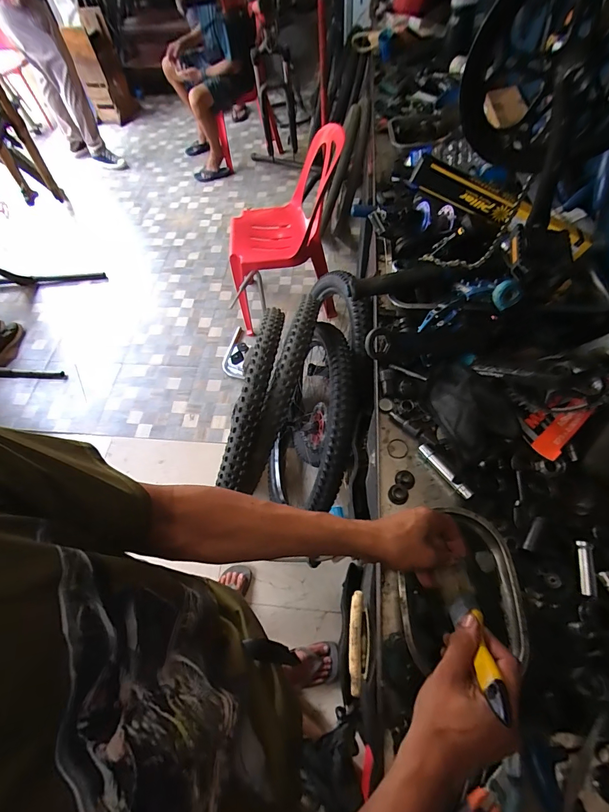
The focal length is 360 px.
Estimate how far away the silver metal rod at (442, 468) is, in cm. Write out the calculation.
Opposite edges: (419, 446), (470, 499)
True size ≈ 11.9 cm
Apparent size = √((470 - 419)² + (499 - 446)²) = 74 px
Depth = focal length · true size / apparent size = 360 · 11.9 / 74 = 57.9 cm
